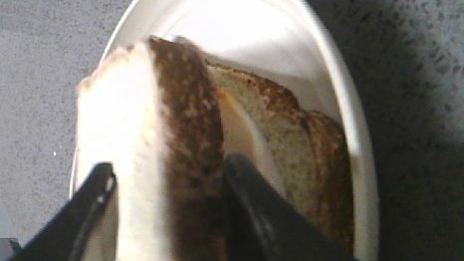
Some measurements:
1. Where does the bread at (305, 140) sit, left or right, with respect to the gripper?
Pretty sure it's right.
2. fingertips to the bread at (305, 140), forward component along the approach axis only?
3.4 centimeters more.
